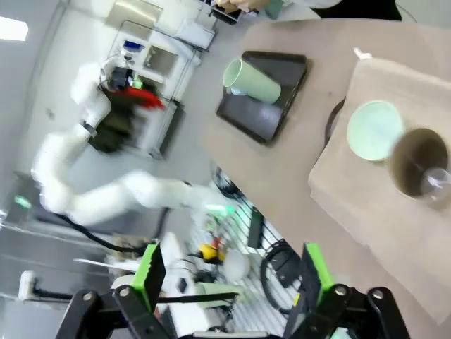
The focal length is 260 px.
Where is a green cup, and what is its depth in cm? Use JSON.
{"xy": [242, 78], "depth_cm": 62.9}
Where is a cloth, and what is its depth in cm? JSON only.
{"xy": [406, 232], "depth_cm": 34.9}
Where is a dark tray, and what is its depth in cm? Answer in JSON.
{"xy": [257, 118], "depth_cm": 77.8}
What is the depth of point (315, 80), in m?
0.609
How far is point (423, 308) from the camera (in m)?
0.288
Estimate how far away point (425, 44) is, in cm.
35.3
